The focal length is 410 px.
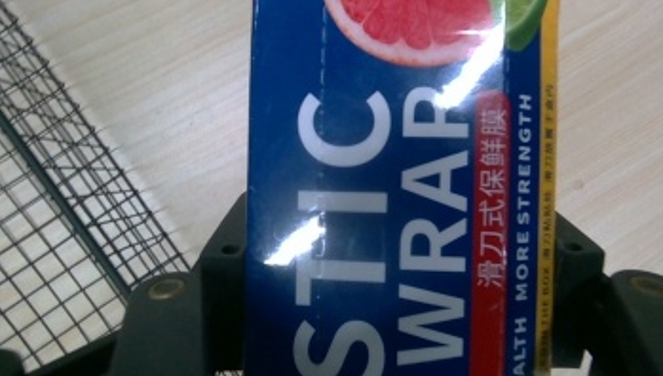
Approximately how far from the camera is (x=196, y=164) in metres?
0.223

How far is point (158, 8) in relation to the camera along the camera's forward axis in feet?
0.718

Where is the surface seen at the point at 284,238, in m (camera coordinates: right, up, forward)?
(-0.007, -0.007, 0.061)

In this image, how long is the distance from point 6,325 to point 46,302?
0.073 feet

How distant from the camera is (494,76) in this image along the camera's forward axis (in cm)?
5.7

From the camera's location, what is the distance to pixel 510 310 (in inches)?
2.29

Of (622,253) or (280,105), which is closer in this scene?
(280,105)

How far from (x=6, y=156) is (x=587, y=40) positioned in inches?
12.89

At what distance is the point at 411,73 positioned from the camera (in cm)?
5.7

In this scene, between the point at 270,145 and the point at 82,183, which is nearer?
the point at 270,145

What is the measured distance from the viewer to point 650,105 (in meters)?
0.242

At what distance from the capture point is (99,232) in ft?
0.726

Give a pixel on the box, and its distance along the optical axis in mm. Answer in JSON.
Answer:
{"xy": [397, 187], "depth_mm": 58}

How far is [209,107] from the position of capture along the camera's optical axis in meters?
0.223

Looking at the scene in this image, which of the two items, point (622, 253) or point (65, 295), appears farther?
point (622, 253)

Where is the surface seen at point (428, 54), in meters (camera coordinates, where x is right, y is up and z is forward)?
(0.014, 0.019, 0.057)

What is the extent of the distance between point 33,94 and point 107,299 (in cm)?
11.4

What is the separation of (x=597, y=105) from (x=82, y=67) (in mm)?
289
